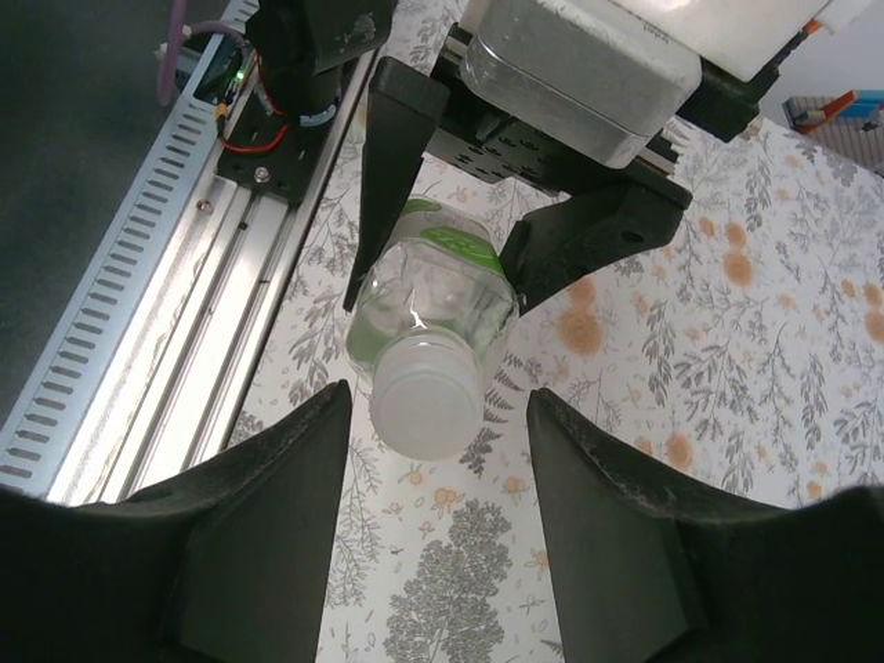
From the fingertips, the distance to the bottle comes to four centimetres.
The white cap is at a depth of fifteen centimetres.
